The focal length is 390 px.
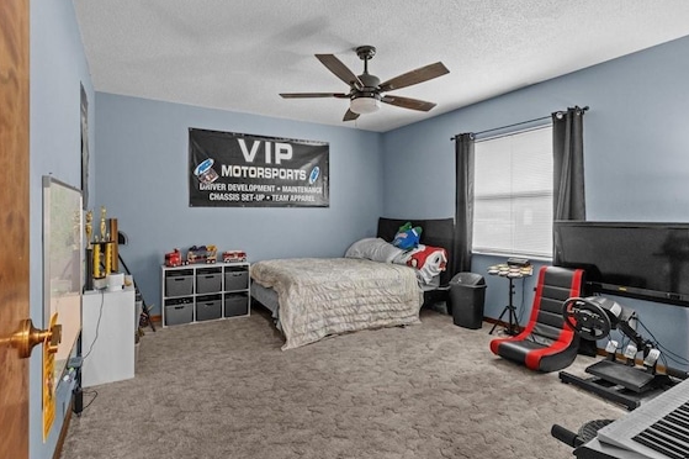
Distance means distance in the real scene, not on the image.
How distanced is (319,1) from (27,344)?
251 cm

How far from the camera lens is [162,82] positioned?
4079 millimetres

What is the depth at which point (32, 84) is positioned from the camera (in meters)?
1.50

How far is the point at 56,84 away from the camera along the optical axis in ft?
6.49

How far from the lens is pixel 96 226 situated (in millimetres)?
4127

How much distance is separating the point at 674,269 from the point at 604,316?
740mm

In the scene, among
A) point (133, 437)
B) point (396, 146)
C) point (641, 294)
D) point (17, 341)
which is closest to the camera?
point (17, 341)

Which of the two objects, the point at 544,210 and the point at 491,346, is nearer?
the point at 491,346

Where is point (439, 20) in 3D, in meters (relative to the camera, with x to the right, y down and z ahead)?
(0.68, -1.51, 2.83)

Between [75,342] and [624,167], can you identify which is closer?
[75,342]

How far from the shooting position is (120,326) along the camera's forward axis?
300 centimetres

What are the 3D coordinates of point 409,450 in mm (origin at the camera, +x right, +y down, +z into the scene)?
(351, 1192, 2120)

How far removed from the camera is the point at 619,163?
11.4ft

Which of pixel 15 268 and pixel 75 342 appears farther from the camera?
pixel 75 342

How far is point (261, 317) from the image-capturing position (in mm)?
4821

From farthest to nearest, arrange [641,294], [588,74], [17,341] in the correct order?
1. [588,74]
2. [641,294]
3. [17,341]

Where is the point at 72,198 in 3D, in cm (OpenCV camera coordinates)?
(-155, -18, 221)

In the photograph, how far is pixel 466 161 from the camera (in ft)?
16.0

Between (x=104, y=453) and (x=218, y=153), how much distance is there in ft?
12.3

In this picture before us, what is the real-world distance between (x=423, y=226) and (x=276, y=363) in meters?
2.99

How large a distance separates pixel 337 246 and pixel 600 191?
11.6 feet

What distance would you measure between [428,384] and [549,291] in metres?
1.47

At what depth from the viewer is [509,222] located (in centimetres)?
453
